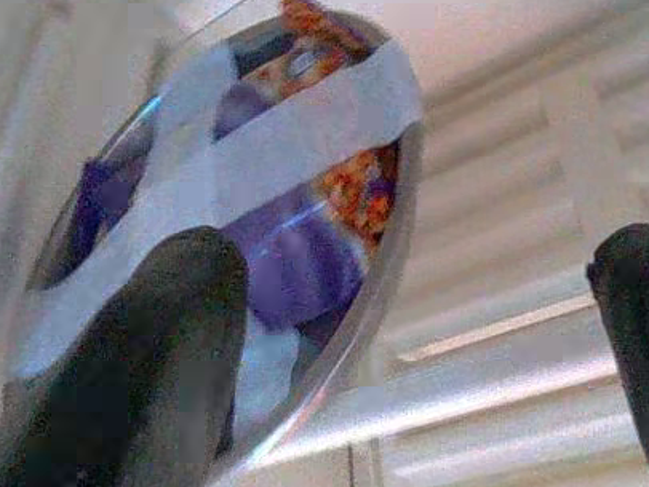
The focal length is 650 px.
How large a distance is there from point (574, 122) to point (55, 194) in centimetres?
24.1

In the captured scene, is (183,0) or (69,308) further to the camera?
(183,0)

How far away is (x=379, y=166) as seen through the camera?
16.3cm

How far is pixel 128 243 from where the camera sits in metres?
0.212

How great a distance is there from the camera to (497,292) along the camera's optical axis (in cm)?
30.1

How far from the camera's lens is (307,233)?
16.7 cm

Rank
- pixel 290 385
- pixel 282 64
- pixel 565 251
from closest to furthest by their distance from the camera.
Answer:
pixel 290 385 → pixel 282 64 → pixel 565 251

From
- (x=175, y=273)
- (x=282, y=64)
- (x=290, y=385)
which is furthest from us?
(x=282, y=64)

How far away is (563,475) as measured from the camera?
25.2 centimetres

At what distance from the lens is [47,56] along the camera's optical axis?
0.936 ft

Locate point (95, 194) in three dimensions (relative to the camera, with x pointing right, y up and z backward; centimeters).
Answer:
(-8.4, 1.8, -24.4)

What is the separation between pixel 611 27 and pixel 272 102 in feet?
0.720

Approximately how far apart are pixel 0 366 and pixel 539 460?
0.206 metres

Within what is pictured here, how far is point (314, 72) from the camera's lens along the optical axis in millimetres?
188

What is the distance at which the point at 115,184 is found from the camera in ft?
0.777

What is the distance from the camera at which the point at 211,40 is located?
1.087 ft

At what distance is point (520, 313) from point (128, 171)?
0.588 ft

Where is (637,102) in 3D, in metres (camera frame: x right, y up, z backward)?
(0.150, 0.068, -0.293)

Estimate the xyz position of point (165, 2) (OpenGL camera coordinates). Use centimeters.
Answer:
(-7.9, 12.0, -32.3)

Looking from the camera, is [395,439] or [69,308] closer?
[69,308]

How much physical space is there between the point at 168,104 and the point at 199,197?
0.062 meters

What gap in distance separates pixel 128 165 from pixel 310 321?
4.33 inches
